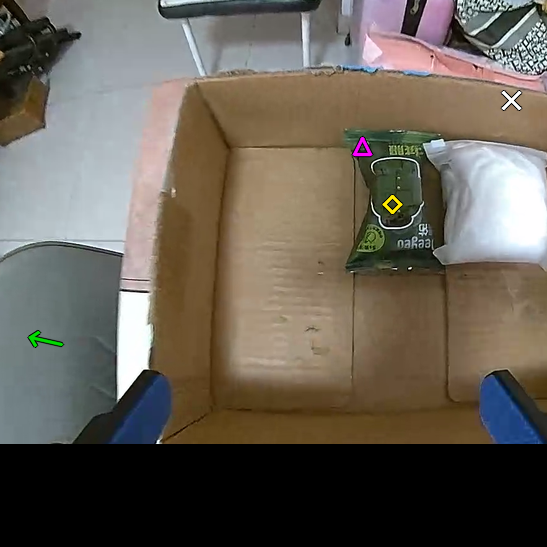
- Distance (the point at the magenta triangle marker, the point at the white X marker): 13.1 cm
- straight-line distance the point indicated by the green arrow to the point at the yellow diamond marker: 33.3 cm
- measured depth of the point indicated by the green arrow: 28.0 cm
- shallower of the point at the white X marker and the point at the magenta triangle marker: The point at the white X marker
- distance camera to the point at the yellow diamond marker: 28.4 cm
